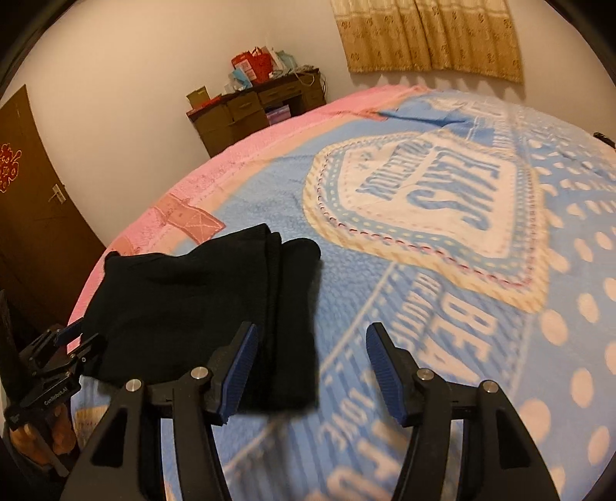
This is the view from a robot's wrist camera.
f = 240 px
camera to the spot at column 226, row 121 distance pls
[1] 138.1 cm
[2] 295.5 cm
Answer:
[1]
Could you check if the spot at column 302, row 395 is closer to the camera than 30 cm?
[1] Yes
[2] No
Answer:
[1]
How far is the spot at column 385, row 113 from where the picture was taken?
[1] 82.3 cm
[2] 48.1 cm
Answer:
[2]
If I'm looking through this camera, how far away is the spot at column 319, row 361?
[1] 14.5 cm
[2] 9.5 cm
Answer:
[1]
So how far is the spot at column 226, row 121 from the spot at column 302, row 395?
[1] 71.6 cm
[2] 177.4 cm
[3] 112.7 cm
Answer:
[2]
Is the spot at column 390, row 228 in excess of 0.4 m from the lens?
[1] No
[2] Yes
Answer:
[1]
